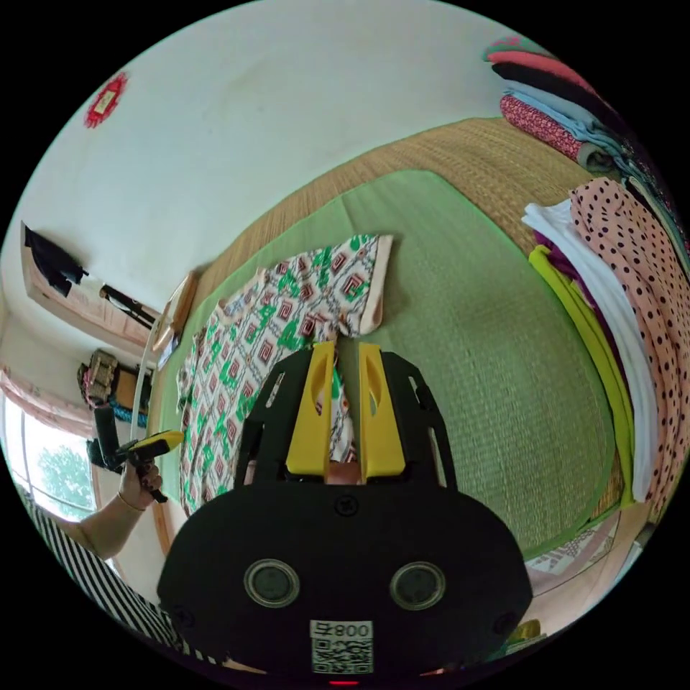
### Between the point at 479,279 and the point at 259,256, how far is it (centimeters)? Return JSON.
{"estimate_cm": 58.2}

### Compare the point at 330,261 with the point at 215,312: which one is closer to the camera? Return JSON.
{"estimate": "point at 330,261"}

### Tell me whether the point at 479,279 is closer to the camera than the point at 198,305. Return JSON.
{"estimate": true}

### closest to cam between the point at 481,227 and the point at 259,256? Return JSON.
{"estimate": "point at 481,227"}

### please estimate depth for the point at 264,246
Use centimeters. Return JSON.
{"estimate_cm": 55.7}

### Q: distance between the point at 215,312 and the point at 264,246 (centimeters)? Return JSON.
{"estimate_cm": 26.4}

